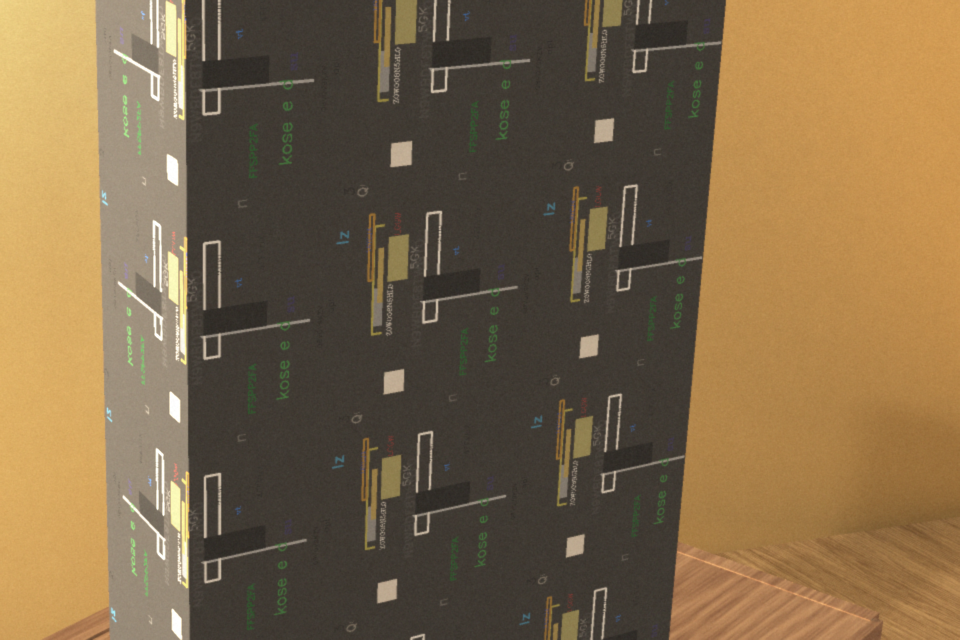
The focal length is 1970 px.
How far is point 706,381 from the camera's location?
3987mm

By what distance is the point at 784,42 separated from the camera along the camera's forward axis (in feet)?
12.413

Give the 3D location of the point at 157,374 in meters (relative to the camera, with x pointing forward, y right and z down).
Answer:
(0.540, -0.089, 0.015)

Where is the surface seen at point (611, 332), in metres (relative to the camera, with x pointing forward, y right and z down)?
(0.592, 0.040, 0.004)

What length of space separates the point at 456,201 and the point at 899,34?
3.471 m

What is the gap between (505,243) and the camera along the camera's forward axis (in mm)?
561

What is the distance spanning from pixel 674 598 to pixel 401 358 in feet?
0.830

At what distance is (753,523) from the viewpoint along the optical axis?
4158 mm

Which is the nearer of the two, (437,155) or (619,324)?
(437,155)

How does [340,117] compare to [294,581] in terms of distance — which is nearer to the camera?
[340,117]

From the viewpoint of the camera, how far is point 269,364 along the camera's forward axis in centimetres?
53.3

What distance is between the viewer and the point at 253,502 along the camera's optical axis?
54.5 cm

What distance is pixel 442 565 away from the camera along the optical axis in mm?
588

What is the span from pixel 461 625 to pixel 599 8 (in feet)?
0.625

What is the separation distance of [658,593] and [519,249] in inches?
5.50

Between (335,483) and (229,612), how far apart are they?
4.7 cm

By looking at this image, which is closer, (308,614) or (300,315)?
(300,315)

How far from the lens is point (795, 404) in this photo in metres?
4.092

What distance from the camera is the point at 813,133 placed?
12.728ft

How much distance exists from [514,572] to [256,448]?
4.12 inches

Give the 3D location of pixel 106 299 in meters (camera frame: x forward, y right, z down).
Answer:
(0.567, -0.108, -0.006)
